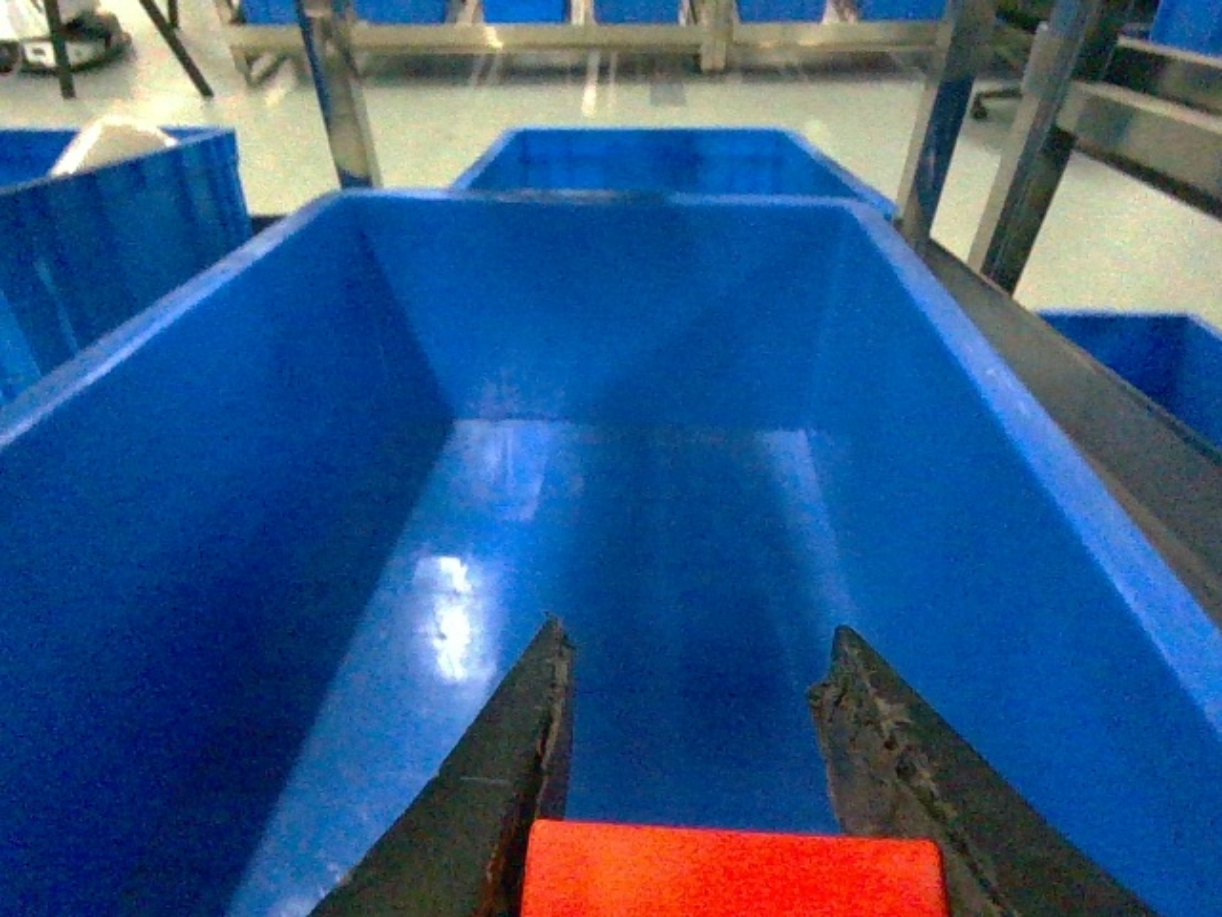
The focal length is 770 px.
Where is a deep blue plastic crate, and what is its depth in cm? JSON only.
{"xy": [711, 161], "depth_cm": 88.8}
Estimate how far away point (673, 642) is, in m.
0.41
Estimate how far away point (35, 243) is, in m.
0.58
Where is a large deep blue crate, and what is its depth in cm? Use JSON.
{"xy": [707, 430], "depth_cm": 57.4}
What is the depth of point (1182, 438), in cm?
49.0
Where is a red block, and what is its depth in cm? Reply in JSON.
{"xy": [587, 870], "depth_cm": 6.6}
